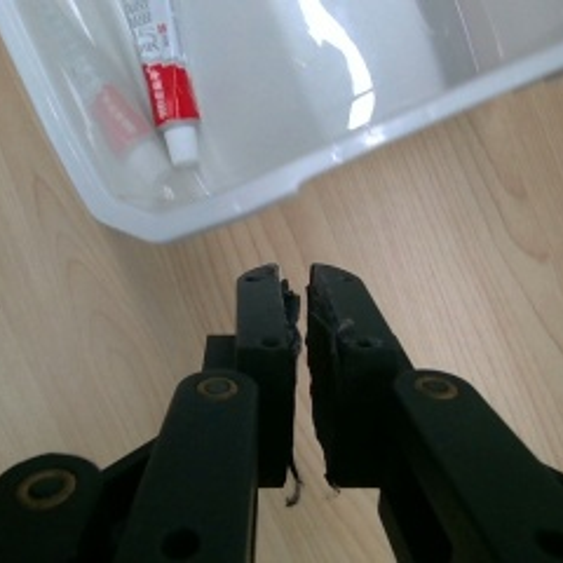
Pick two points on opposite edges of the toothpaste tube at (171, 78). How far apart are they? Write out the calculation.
Real size ≈ 2.0 cm
Edge pixels: (146, 85), (189, 75)
Size in the image = √((189 − 146)² + (85 − 75)²) = 44 px
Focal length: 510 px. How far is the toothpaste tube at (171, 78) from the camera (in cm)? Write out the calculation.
Depth = focal length × real size ÷ size in the image = 510 × 2.0 ÷ 44 = 23.2 cm
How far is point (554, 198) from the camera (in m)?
0.25
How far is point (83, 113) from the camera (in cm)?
25.1
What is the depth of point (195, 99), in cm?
23.7
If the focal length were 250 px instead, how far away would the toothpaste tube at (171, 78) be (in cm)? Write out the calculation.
Depth = focal length × real size ÷ size in the image = 250 × 2.0 ÷ 44 = 11.4 cm
